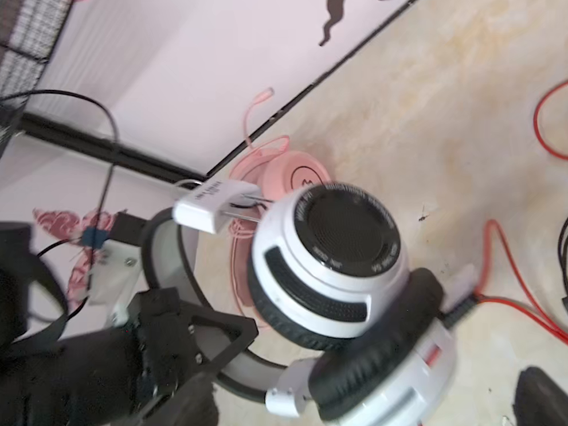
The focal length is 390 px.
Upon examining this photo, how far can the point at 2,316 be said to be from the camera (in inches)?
9.80

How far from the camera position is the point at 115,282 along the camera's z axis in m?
0.326

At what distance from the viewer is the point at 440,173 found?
384 millimetres

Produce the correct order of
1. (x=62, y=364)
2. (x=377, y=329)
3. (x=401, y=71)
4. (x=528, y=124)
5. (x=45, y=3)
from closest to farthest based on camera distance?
(x=377, y=329)
(x=62, y=364)
(x=528, y=124)
(x=401, y=71)
(x=45, y=3)

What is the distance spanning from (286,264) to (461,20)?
1.280 feet

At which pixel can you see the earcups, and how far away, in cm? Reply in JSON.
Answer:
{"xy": [324, 261], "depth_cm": 17.2}

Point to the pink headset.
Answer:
(296, 178)

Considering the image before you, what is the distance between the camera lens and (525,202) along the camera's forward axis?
0.301 metres

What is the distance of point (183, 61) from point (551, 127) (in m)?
0.577

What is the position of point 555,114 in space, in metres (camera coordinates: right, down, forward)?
(0.239, -0.080, 0.293)

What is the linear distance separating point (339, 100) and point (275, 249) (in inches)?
17.30

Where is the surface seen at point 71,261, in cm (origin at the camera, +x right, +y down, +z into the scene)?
(-35.7, 7.2, 78.1)

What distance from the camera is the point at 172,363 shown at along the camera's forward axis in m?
0.288

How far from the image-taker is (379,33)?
1.841 ft

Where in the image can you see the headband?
(167, 256)

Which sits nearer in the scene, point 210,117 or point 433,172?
point 433,172

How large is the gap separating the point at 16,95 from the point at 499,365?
0.785 metres

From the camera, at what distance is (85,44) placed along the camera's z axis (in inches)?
26.11

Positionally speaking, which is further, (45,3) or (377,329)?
(45,3)

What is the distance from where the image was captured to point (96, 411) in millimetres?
276
